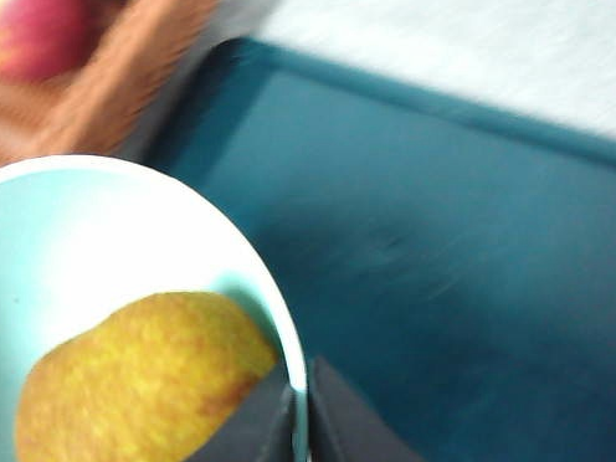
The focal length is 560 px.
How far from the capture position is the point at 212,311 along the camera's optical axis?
0.421 feet

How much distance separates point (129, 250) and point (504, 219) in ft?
0.53

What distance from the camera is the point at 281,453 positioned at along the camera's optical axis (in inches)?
3.79

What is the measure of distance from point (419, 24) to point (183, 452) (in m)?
0.25

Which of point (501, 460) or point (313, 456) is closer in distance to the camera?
point (313, 456)

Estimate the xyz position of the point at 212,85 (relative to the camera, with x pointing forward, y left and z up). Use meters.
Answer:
(0.298, 0.050, 0.077)

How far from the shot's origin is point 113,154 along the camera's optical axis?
0.975 ft

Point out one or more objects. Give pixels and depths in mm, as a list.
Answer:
- bowl [29, 271]: 146 mm
- golden-brown fruit [140, 407]: 112 mm

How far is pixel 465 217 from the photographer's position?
24.5 cm

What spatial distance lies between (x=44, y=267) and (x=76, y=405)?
0.04m

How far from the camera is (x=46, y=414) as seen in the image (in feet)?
0.40

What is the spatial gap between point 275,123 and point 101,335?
0.18 metres

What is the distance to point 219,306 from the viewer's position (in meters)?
0.13

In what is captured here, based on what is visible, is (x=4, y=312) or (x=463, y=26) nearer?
(x=4, y=312)

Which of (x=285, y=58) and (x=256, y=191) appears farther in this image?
(x=285, y=58)

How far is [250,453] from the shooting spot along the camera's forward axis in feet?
0.27

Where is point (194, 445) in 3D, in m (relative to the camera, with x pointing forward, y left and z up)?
(0.108, 0.022, -0.042)

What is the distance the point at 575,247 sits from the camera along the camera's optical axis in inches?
9.10
